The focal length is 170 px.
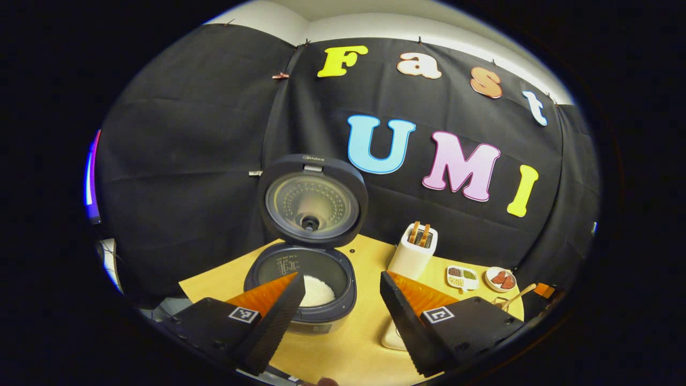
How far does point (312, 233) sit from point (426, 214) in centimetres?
57.8

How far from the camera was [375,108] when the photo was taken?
0.733 meters

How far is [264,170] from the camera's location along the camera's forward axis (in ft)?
0.970

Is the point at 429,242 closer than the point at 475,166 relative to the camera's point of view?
Yes

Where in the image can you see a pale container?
(393, 335)

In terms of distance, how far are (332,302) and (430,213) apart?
65.8 centimetres

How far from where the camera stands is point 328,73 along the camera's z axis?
761 millimetres

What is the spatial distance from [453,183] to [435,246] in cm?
37.4

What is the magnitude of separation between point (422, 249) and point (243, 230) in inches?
39.06

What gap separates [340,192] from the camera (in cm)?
33.2

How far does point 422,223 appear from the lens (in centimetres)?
75.6

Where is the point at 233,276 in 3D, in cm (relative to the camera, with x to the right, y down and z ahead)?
(-33.9, 28.3, 39.7)

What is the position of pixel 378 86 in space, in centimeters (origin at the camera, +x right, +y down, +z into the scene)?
(18.1, -64.6, 69.6)

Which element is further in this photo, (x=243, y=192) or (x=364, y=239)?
(x=243, y=192)

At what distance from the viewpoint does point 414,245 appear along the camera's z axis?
494 mm

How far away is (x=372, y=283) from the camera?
49.8cm

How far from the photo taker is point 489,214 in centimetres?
61.1

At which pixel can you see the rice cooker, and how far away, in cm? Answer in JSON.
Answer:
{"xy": [323, 313], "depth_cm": 23.1}
